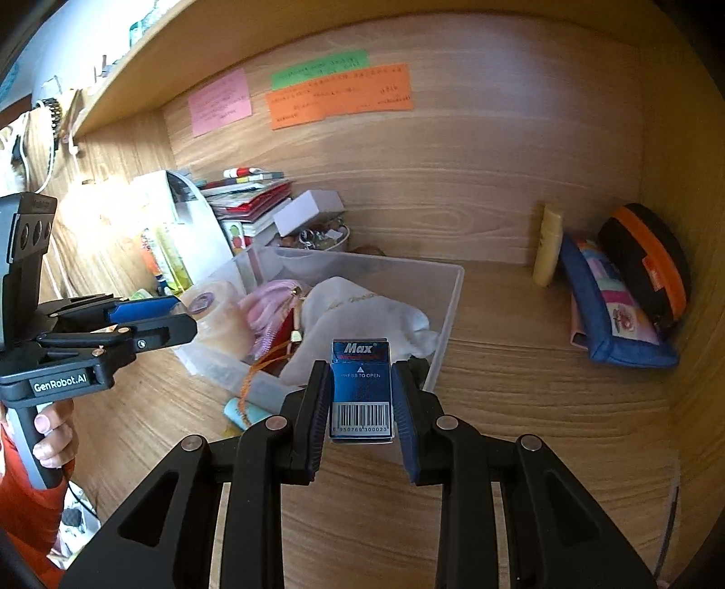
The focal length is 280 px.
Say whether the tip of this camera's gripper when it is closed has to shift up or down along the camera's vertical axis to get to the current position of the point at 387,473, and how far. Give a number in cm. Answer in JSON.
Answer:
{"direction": "down", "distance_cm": 8.7}

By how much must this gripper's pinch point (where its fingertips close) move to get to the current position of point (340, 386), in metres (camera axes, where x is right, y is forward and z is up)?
(-0.008, -0.018, 0.001)

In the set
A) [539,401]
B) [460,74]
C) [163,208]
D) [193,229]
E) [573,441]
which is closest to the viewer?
[573,441]

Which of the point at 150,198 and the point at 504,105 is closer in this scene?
the point at 504,105

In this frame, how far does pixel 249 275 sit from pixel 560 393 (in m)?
0.365

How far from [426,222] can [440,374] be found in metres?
0.216

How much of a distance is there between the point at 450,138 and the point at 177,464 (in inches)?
14.48

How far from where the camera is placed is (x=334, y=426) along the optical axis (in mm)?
100

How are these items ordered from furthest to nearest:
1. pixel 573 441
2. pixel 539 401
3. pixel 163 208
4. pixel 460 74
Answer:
pixel 163 208 → pixel 460 74 → pixel 539 401 → pixel 573 441

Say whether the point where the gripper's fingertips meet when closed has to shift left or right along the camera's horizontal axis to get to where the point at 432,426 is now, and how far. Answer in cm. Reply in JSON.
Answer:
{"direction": "right", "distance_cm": 2.0}

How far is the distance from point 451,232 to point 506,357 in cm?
19.3

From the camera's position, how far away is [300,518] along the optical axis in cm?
14.9

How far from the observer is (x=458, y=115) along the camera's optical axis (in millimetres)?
261

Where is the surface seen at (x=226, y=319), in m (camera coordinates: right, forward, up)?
(-0.108, 0.211, -0.015)

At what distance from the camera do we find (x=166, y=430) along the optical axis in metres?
0.211

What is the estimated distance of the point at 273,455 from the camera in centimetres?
6.5

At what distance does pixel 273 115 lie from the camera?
32.9 centimetres

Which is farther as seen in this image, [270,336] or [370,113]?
[370,113]

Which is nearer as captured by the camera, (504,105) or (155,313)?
(155,313)

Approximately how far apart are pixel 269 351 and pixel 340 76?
33.2 centimetres

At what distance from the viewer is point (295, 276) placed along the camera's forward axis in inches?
13.23

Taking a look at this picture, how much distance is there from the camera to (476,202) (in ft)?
1.055

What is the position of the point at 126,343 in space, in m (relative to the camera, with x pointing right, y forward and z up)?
(-0.121, 0.107, -0.022)

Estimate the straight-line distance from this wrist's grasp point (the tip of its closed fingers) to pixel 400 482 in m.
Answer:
0.102

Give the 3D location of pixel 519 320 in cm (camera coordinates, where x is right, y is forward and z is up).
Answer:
(17.6, 26.8, -2.1)

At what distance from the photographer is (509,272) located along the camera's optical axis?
0.337 metres

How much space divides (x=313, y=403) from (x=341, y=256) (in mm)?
211
